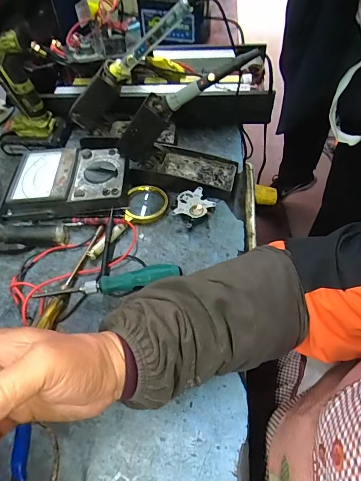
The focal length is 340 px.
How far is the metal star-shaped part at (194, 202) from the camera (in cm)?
50.0
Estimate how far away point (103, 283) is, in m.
0.417
